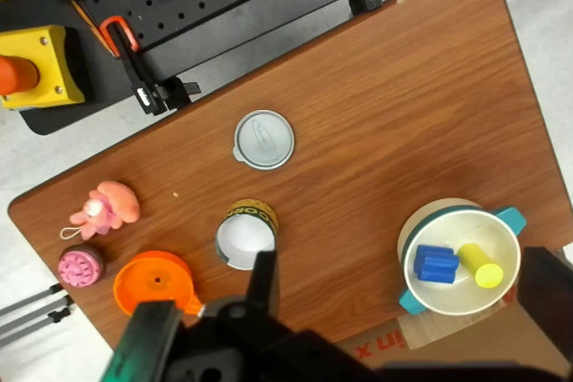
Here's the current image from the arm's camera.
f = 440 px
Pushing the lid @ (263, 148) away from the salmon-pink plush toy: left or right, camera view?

Right.

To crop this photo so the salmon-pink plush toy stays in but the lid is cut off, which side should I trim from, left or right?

Right.

